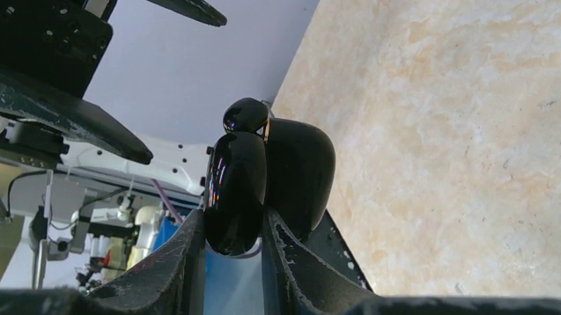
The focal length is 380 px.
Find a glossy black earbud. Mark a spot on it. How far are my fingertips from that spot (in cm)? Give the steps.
Where the fingertips would meet: pixel (236, 217), depth ≈ 14.9 cm
Glossy black earbud: pixel (237, 168), depth ≈ 12.7 cm
Ahead = object depth − fingertip depth = 12.7 − 14.9 = -2.2 cm
Right of the fingertips ≈ 0.1 cm
Down from the fingertips ≈ -1.9 cm
Total distance = √(ahead² + right² + down²) = √((-2.2)² + 0.1² + (-1.9)²) = 2.9 cm
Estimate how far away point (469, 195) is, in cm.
31.9
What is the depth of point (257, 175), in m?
0.130
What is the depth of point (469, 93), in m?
0.345
